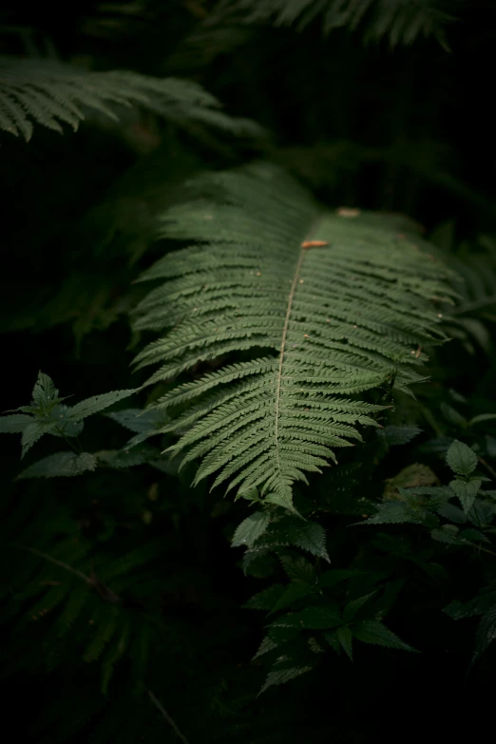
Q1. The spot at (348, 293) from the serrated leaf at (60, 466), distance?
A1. 27.5 centimetres

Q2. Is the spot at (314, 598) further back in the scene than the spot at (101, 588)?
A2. Nope

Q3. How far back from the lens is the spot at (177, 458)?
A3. 49.1 centimetres

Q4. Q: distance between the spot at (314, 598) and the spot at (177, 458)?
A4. 14.8 centimetres

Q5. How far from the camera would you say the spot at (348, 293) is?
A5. 53.7 centimetres

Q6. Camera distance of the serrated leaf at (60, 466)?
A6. 46.7 centimetres

